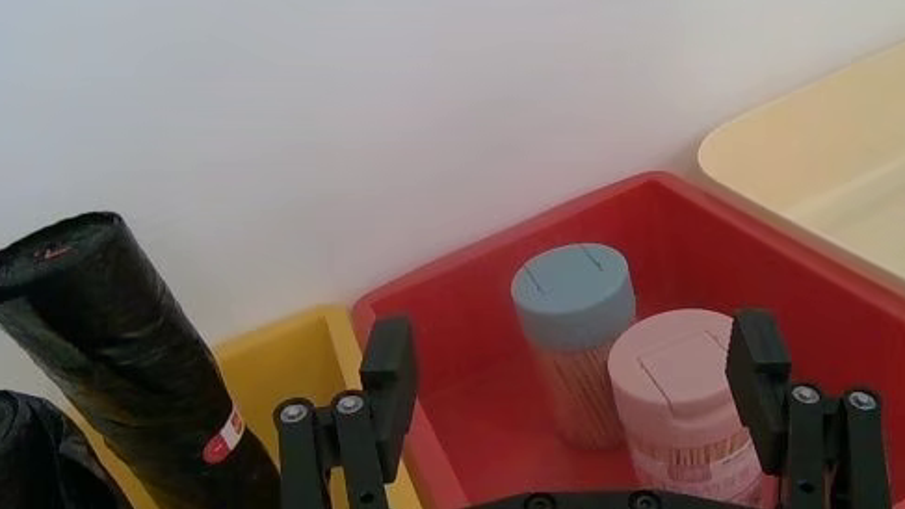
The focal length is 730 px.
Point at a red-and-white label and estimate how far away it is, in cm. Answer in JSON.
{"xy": [225, 439], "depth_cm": 28.0}
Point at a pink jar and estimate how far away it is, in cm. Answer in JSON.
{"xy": [668, 365], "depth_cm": 25.3}
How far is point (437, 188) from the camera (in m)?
0.369
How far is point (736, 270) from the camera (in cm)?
35.9
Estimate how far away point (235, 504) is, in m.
0.289
